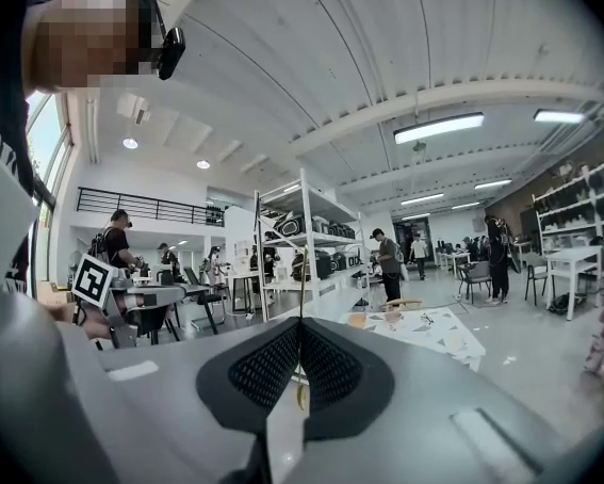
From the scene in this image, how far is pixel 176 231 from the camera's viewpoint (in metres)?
5.435

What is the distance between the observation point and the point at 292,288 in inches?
51.19

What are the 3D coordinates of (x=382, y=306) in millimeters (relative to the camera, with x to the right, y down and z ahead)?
(1693, 1359, 3031)

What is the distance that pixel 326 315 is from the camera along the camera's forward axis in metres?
1.589

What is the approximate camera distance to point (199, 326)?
2.159m

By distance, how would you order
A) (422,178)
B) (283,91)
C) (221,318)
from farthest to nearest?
1. (422,178)
2. (221,318)
3. (283,91)

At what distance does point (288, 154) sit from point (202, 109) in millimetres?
1245

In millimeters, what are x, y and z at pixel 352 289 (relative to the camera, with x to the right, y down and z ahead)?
(890, 848, 2732)

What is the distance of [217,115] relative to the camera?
1273 mm

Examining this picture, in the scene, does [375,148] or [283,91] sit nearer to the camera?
[283,91]

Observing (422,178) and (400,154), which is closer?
(400,154)

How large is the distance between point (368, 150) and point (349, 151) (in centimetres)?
31.7

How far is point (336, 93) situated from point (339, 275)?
6.430ft

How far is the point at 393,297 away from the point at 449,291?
1607 millimetres

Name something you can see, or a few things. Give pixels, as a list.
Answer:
- spoon (302, 392)

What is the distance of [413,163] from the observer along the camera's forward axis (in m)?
2.719

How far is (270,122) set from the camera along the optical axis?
1670 mm

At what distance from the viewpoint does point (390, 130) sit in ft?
6.081
